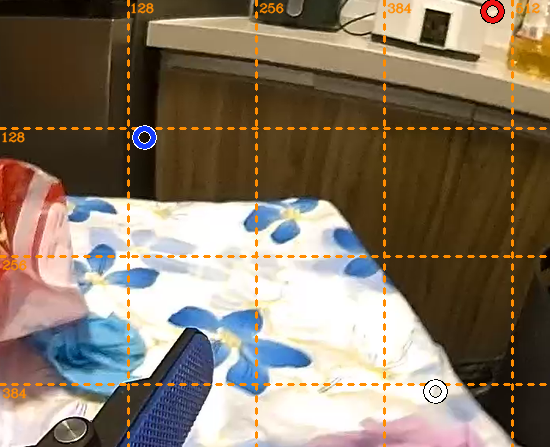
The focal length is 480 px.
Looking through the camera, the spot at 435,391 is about 11 in away.
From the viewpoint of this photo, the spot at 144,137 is 38 in away.
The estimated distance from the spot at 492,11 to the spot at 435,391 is 47 in.
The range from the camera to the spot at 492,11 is 44 in.
